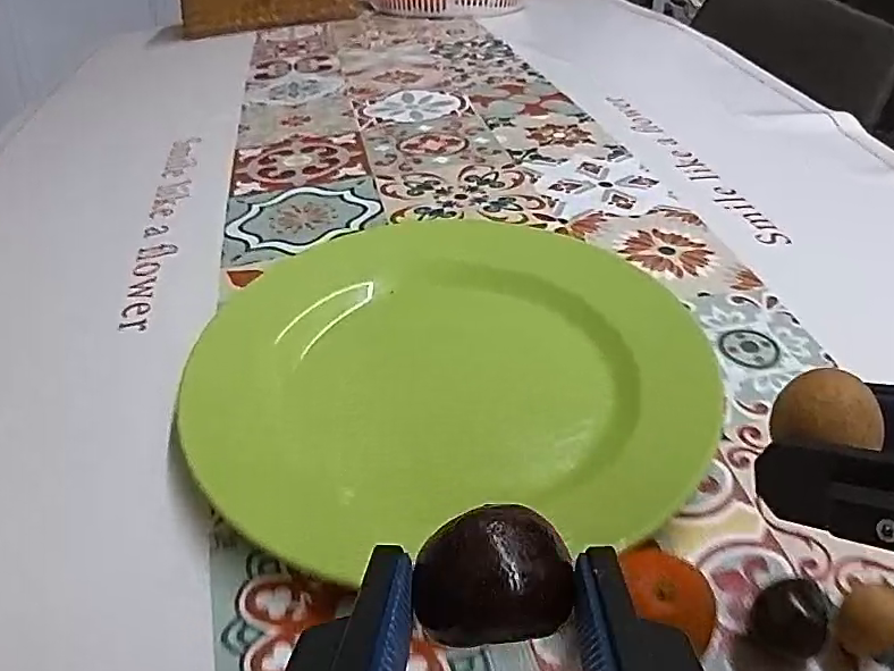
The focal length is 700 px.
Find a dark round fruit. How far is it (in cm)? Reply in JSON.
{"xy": [497, 578], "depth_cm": 11.1}
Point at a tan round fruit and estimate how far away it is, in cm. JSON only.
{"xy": [825, 403], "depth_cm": 13.9}
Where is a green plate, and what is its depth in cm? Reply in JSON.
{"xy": [402, 378], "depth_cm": 29.2}
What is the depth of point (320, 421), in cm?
27.1
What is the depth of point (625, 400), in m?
0.28
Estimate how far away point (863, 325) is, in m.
0.34
